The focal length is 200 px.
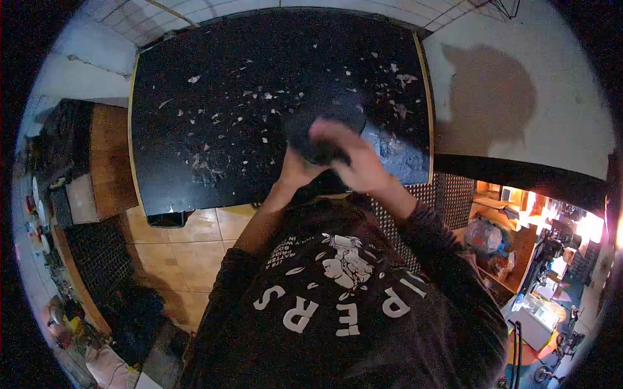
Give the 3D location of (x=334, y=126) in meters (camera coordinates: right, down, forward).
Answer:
(0.030, -0.119, 0.312)

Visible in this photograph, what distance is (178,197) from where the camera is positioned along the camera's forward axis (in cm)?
45.4

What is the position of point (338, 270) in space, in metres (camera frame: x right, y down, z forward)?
(0.028, 0.092, 0.243)

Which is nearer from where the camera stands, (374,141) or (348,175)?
(348,175)

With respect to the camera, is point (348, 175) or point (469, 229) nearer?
point (348, 175)

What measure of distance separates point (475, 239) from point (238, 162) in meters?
2.434

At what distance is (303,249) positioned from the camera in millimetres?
288

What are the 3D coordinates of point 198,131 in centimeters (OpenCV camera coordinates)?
(-29.4, -16.9, 41.4)

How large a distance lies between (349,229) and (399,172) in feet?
0.915

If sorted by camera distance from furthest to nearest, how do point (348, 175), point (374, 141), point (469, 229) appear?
1. point (469, 229)
2. point (374, 141)
3. point (348, 175)

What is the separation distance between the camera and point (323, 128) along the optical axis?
0.308 meters

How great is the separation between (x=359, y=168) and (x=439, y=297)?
270mm

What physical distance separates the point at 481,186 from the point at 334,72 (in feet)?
7.292

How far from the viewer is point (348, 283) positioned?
8.71 inches

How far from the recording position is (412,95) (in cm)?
47.7

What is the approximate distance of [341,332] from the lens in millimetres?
158

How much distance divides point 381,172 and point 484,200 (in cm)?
236.3

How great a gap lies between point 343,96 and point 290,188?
265 mm

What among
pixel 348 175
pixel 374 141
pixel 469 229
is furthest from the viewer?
pixel 469 229

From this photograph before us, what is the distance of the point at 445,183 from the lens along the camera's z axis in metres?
1.572

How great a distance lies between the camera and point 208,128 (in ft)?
1.370

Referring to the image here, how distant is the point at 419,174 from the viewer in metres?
0.548
